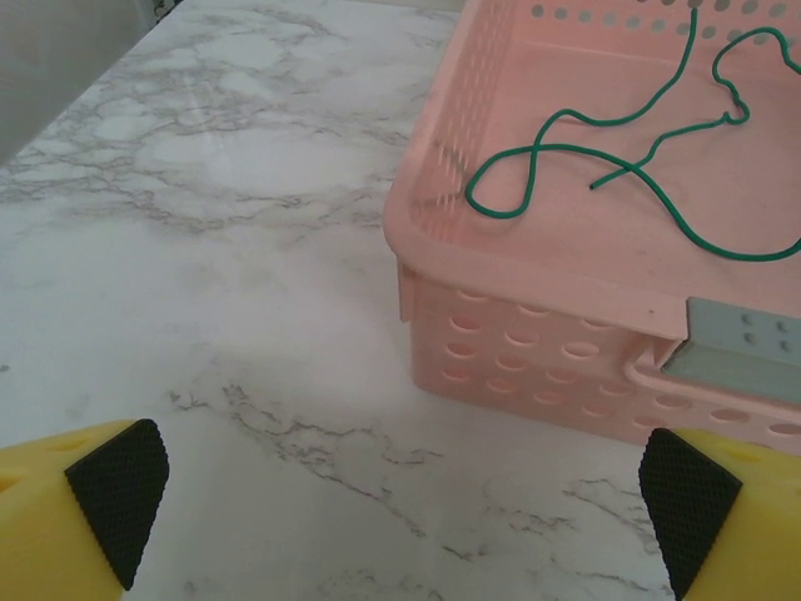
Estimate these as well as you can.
Prompt: Where's the pink basket located at (527,357) relative to the claw, left or right?
Response: right

Prompt: Is the grey tag located at (749,349) right of the gripper or left of it?
Response: right

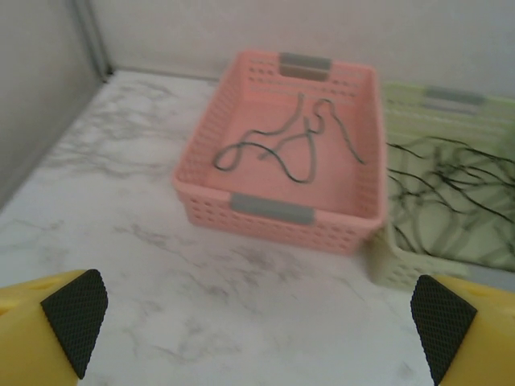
Prompt: Where's the green basket located at (402,269) relative to the claw, left or right?
Response: right

